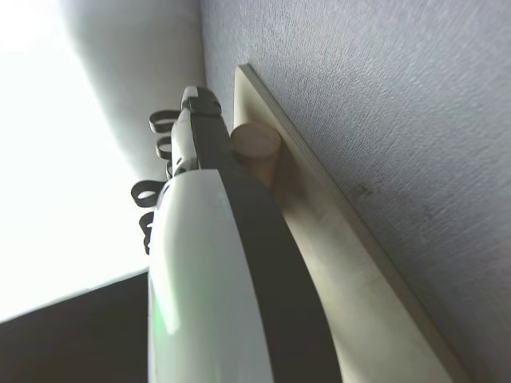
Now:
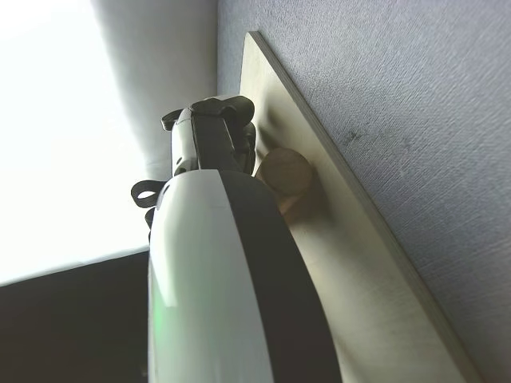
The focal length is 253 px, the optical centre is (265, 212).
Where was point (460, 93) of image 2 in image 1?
[492, 176]
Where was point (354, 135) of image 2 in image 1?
[364, 189]
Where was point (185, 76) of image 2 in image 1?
[173, 102]
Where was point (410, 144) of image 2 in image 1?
[432, 214]
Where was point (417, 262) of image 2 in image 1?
[443, 329]
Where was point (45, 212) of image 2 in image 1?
[45, 247]
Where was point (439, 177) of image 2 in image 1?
[467, 254]
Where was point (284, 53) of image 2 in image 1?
[279, 91]
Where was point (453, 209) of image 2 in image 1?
[485, 290]
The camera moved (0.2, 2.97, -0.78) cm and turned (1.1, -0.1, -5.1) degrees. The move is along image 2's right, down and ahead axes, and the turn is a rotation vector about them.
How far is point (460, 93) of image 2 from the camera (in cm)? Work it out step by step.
Same point in image 1: (492, 176)
Lens distortion: too large to triangulate
Estimated depth ≈ 6.6 cm
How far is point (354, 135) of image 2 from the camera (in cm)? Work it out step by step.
Same point in image 1: (364, 189)
Lens distortion: small
Corrected for the turn = (364, 189) rotated by (-1.1, 0.1, 5.1) degrees = (366, 203)
Shift in y = 203 − 135 = 68 px
Pixels from centre = 203 − 212 = -9 px
Depth = (focal length × move down − pixels from centre × move ahead) ÷ shift = (253 × 2.97 − (-9) × (-0.78)) ÷ 68 = (751.41 − 7.02) ÷ 68 = 744.39 ÷ 68 = 10.9 cm
